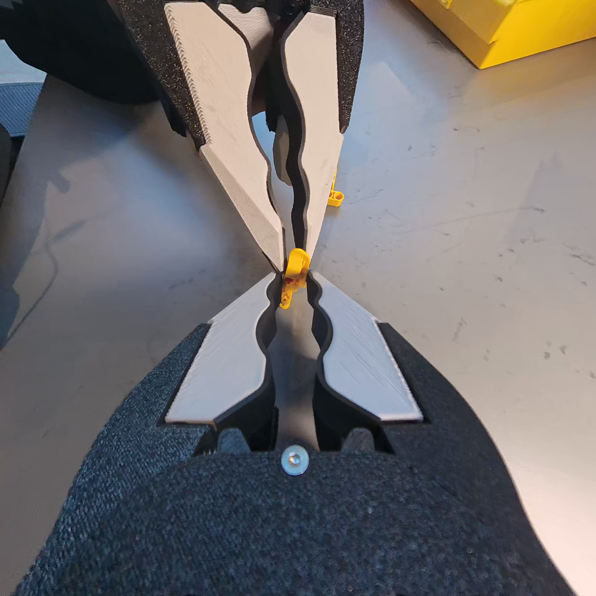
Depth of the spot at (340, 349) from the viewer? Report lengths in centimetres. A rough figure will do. 8 cm.
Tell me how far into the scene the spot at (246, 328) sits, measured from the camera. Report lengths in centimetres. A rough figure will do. 9 cm.
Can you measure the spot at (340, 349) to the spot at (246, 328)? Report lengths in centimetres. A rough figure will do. 3 cm.
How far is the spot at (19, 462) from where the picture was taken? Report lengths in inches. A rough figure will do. 5 in.
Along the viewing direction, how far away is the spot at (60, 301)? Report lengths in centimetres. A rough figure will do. 16 cm.
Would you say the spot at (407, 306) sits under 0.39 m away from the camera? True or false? True.
